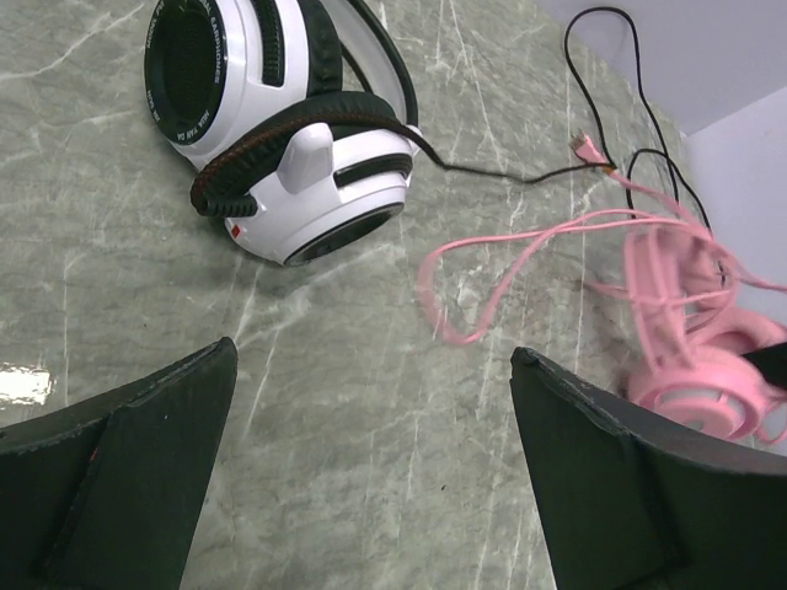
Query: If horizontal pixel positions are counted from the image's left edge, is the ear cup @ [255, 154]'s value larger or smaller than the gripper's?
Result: Smaller.
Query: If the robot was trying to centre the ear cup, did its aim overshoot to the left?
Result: No.
